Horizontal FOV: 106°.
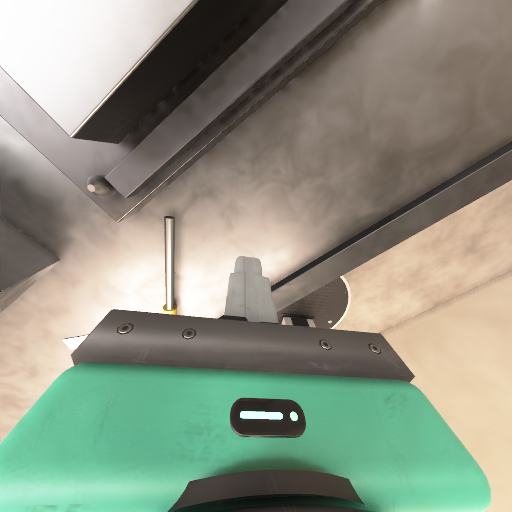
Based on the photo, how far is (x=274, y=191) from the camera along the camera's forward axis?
0.304m

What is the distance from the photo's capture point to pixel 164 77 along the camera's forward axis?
0.179m

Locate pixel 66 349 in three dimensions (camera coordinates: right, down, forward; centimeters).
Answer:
(-42.4, 20.9, 43.0)

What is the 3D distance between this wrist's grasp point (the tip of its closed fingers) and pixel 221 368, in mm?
108

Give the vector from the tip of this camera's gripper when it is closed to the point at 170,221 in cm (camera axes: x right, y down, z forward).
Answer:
(-12.6, -6.3, 13.6)

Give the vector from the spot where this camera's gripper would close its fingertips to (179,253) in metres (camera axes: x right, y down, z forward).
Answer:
(-0.129, -0.014, 0.178)

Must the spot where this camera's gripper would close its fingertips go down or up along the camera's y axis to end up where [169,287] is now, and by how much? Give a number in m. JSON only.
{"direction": "down", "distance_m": 0.048}

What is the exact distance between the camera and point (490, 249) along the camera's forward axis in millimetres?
1308

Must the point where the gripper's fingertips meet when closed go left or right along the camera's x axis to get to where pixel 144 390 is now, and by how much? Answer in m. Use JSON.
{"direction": "left", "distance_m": 0.020}

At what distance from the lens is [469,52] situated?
0.796ft

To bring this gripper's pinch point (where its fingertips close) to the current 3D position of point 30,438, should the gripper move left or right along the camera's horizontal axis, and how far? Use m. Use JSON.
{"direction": "left", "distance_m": 0.037}

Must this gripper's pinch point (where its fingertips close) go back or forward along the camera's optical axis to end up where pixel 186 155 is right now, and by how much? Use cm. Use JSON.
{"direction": "forward", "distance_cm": 7.1}

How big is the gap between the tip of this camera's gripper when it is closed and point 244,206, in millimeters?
173

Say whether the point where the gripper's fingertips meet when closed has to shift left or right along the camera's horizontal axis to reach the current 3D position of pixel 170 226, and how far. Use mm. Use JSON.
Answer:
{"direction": "left", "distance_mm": 128}

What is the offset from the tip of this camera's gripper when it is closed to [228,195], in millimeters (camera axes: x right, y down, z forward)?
(-36, -105, 138)

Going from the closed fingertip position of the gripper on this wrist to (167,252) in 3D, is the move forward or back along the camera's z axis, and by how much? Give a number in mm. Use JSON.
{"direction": "forward", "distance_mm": 157}

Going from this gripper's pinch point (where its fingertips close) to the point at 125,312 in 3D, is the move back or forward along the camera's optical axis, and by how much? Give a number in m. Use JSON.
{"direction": "back", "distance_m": 0.094}

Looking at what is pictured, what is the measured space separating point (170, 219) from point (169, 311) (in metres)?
0.179
